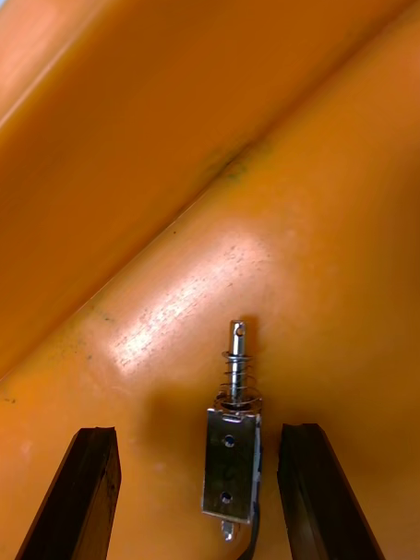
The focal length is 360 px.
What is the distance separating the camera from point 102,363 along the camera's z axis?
0.406ft

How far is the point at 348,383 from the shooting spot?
10.1 cm

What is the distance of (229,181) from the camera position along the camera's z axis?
108 mm

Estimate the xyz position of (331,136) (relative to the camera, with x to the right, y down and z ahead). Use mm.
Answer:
(34, -40, 100)

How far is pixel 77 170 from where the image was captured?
6.8 cm

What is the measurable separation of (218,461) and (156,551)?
4.9 centimetres

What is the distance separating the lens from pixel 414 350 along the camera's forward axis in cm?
9.6

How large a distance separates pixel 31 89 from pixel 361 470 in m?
0.12

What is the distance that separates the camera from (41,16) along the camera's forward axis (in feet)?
0.16

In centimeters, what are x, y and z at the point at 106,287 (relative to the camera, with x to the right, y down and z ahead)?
(-3.5, 0.2, 12.2)

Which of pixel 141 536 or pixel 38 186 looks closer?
pixel 38 186

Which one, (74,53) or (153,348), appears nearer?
(74,53)

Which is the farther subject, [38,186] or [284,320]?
[284,320]

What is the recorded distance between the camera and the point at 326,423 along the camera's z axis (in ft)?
0.34

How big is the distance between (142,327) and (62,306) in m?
0.03

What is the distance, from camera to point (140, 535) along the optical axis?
122mm

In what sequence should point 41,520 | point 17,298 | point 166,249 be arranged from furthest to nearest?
point 166,249
point 17,298
point 41,520

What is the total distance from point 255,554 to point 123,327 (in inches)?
3.12

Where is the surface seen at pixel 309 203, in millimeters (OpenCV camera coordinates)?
(28, -22, 102)

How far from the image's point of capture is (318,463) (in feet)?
0.28

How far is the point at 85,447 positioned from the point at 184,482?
0.131 feet

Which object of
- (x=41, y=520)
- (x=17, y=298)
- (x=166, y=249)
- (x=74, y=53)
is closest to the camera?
(x=74, y=53)

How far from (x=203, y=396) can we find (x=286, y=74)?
9.3 cm
